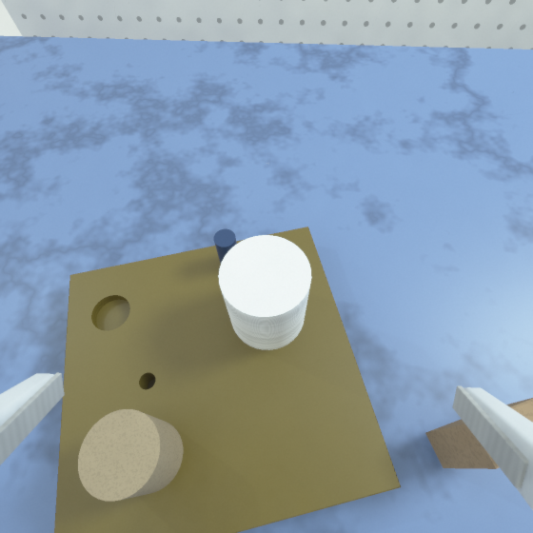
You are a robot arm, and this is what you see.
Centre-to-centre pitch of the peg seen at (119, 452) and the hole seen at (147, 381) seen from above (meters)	0.03
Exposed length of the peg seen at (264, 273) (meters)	0.05
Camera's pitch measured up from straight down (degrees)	30
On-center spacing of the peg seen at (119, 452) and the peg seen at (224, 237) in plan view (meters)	0.11
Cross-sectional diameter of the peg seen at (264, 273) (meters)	0.04
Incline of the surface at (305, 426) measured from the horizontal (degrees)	0
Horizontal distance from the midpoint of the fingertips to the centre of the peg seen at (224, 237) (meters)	0.10
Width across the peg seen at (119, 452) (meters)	0.03
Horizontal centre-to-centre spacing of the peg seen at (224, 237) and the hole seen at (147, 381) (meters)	0.08
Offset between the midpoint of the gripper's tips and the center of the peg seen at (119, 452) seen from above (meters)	0.06
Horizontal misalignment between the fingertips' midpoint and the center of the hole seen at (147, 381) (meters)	0.07
